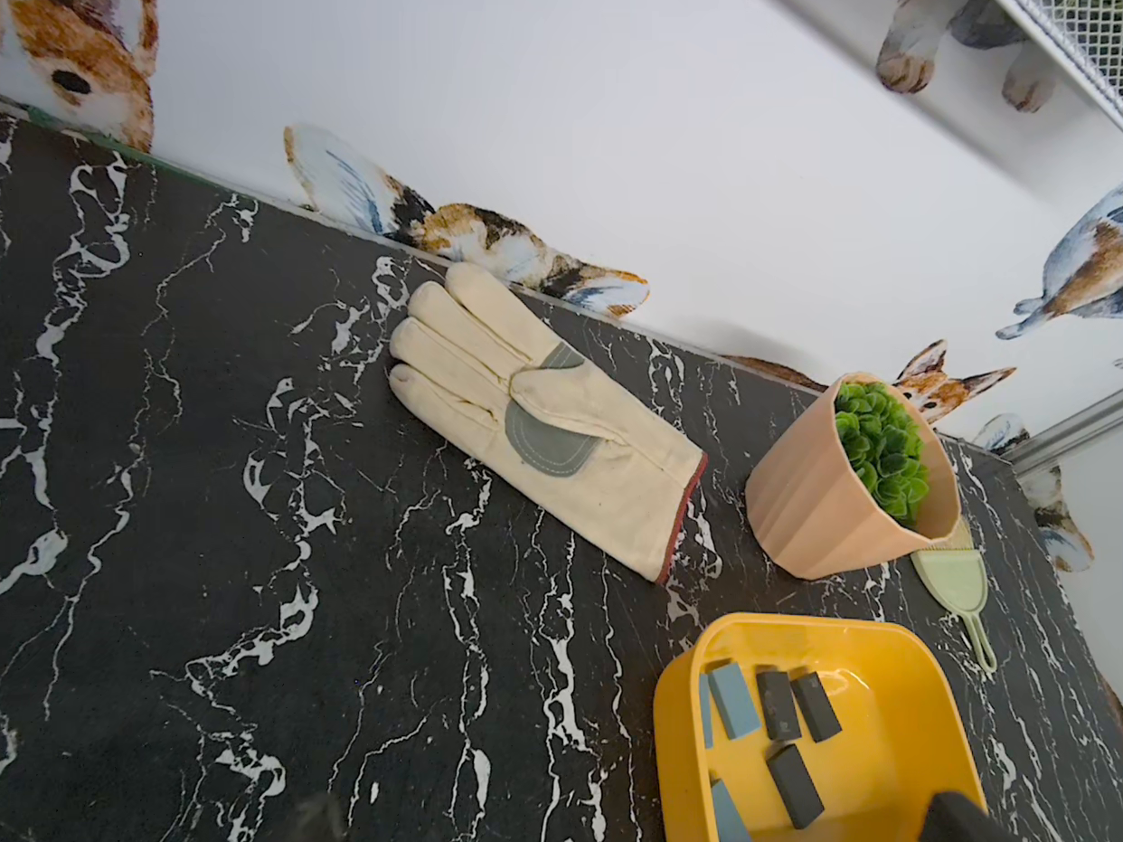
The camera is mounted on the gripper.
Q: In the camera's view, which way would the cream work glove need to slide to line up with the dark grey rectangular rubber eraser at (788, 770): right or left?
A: right
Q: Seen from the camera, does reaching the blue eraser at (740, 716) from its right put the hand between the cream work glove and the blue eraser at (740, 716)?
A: no
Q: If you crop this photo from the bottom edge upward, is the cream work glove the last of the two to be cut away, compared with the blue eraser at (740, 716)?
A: yes
